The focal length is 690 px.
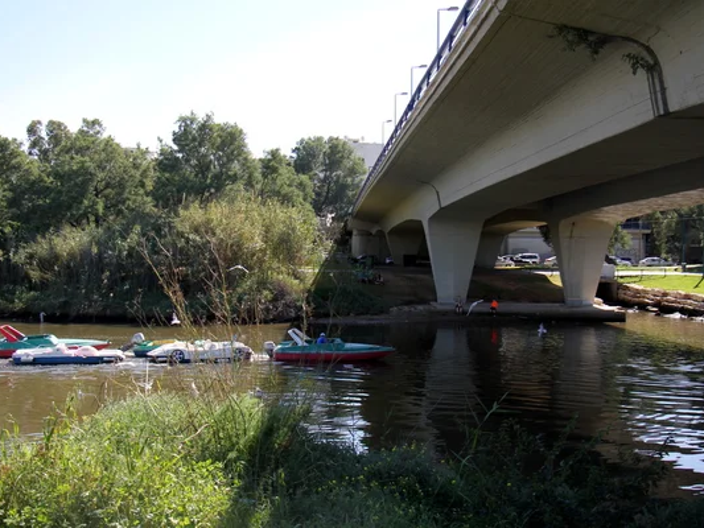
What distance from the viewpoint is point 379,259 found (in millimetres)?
73602

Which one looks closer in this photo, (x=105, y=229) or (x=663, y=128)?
(x=663, y=128)

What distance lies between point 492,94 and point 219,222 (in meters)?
22.5

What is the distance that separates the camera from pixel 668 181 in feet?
80.1

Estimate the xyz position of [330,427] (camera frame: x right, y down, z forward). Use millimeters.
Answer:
(-382, 2954, 12574)

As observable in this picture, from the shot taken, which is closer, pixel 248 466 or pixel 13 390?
pixel 248 466

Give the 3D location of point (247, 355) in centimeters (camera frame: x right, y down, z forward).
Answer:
(-287, 253, 1913)

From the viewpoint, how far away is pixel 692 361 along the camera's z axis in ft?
75.2

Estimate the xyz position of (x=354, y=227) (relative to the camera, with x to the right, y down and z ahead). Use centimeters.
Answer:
(30, -404, 7713)

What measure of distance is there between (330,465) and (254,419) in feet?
3.33

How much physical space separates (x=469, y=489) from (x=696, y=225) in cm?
7772

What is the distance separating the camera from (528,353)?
24712 millimetres

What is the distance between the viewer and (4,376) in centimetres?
1926

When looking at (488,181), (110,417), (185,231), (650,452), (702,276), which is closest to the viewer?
(110,417)

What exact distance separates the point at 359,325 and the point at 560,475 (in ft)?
86.4

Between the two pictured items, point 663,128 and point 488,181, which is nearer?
point 663,128

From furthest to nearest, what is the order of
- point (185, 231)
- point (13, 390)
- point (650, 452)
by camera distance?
1. point (185, 231)
2. point (13, 390)
3. point (650, 452)

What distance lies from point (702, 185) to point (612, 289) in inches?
1075

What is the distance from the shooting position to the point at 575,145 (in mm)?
15380

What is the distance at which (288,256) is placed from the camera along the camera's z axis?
3903cm

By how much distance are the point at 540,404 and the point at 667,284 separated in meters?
37.5

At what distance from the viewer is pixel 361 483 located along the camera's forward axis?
7.05 m

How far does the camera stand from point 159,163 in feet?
180
